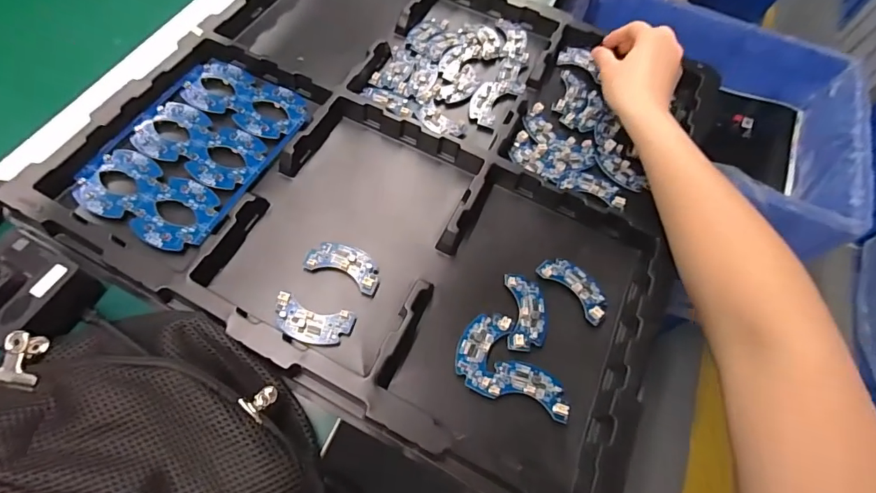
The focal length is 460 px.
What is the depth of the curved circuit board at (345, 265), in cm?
38.8
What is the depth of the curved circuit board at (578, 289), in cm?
39.2
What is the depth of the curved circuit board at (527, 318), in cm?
37.9
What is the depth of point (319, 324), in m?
0.355
